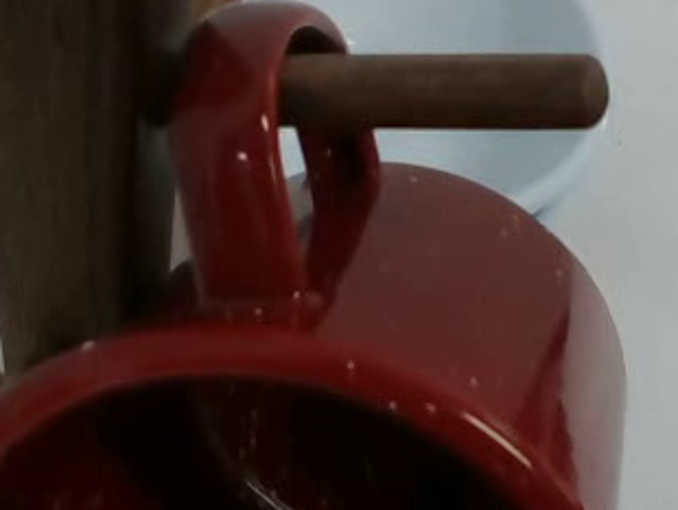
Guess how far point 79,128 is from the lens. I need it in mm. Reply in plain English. Point 79,128 lies at roughly 193 mm from the camera.
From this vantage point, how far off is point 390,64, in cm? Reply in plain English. The estimated depth of point 390,64 from the camera is 18.1 cm.
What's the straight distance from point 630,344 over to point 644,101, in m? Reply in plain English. The actual distance between point 630,344 and point 644,101 is close to 0.116 m.
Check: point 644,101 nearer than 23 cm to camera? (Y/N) N
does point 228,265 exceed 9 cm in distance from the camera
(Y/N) Y
